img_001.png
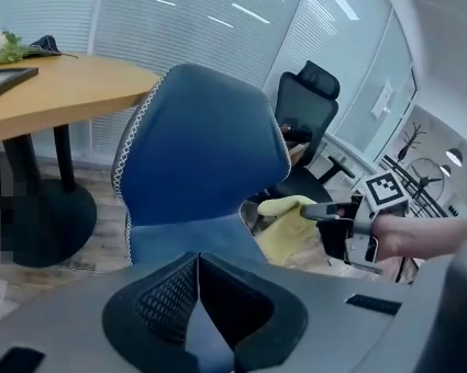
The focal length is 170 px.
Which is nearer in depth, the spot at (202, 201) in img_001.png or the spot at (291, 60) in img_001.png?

The spot at (202, 201) in img_001.png.

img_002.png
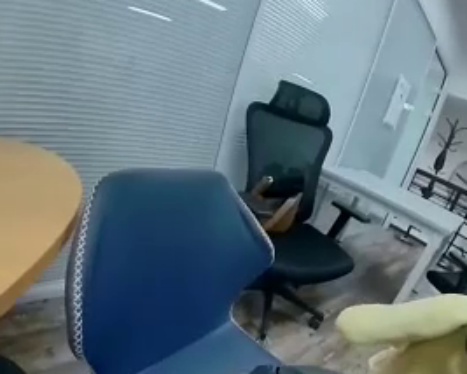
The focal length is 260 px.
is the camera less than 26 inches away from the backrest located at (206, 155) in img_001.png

Yes.

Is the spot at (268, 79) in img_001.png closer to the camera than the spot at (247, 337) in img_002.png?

No.

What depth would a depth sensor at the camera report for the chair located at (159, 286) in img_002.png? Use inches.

Around 16.9 inches.

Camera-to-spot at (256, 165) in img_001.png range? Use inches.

Around 17.7 inches.

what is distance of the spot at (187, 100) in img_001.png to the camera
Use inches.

Around 10.6 inches.

